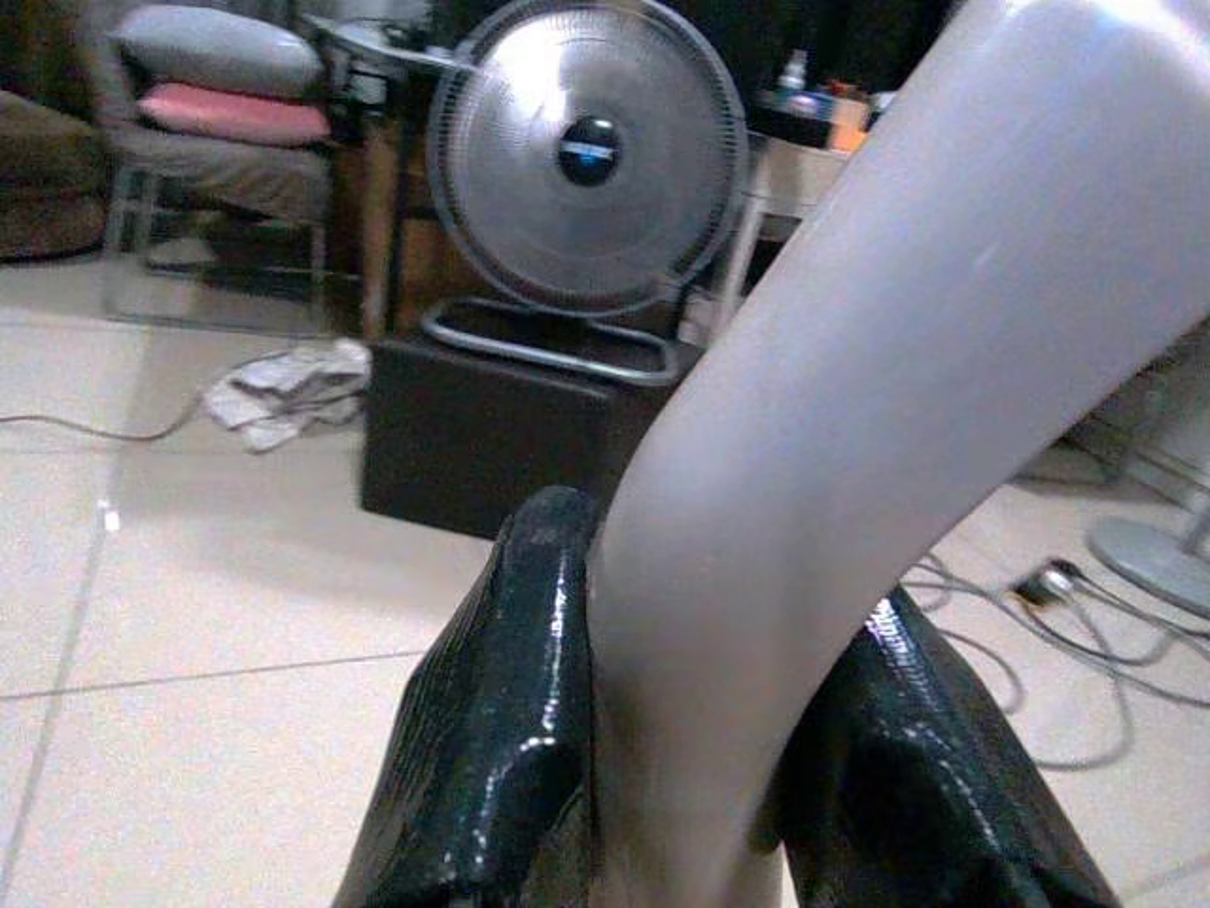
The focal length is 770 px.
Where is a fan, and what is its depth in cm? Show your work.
Pixel: (590, 137)
Edge pixels: (430, 148), (734, 210)
Size in pixels = sqrt((734 - 430)**2 + (210 - 148)**2) = 310 px
Actual size ~ 41.1 cm
Depth = focal length * actual size / size in pixels = 770 * 41.1 / 310 = 102.1 cm
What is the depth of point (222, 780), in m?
0.766
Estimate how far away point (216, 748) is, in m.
0.792
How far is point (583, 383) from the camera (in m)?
1.046
